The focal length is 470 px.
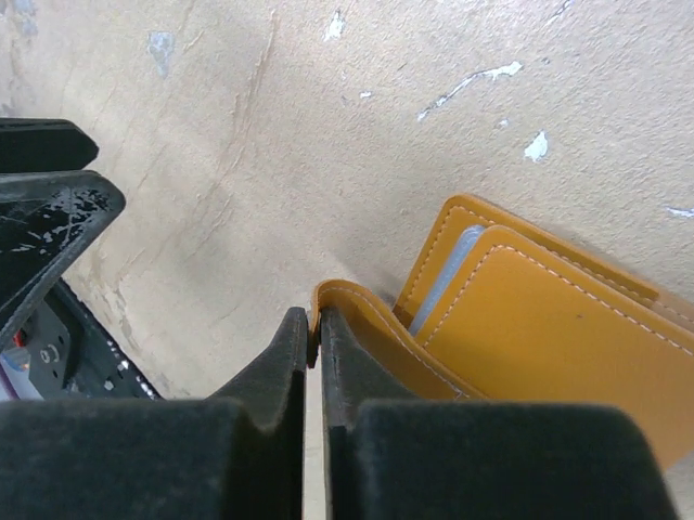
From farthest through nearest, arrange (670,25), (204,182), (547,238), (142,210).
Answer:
(142,210) → (204,182) → (547,238) → (670,25)

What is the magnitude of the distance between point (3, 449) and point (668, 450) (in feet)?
0.43

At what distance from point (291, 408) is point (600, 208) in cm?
9.6

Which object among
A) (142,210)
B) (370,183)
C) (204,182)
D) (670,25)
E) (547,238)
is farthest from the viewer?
(142,210)

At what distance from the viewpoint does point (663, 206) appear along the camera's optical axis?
115 mm

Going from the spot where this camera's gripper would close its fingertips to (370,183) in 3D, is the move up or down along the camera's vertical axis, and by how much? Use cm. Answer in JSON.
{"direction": "up", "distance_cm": 4.3}

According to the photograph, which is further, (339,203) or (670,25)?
(339,203)

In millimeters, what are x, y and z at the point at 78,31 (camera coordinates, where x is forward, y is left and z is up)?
(214, 126, 107)

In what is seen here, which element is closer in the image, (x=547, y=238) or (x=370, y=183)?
(x=547, y=238)

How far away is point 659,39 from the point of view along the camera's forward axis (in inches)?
4.21

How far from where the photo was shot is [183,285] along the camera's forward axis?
0.23 m

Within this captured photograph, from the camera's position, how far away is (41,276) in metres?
0.12

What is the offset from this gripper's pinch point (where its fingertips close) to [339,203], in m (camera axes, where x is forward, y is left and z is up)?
(0.015, -0.008, 0.037)

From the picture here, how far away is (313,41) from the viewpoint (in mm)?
151

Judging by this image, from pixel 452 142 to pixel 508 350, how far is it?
0.197 feet

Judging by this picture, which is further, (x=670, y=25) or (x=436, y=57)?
(x=436, y=57)

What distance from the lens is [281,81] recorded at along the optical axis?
0.533 feet

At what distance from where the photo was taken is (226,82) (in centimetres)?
17.6

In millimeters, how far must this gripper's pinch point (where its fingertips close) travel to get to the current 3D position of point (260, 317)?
63

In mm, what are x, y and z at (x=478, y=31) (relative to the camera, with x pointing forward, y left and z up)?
(125, -34, 60)

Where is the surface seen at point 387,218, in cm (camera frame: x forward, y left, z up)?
(15.6, -1.3, 1.4)

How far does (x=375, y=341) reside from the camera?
13.7 cm

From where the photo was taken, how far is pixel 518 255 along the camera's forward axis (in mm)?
111

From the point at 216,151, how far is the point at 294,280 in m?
0.06

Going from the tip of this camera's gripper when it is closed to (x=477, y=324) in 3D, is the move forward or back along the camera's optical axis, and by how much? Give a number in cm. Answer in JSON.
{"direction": "back", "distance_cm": 2.8}

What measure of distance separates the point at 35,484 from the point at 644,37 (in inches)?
5.25

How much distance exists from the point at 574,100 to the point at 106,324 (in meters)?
0.28
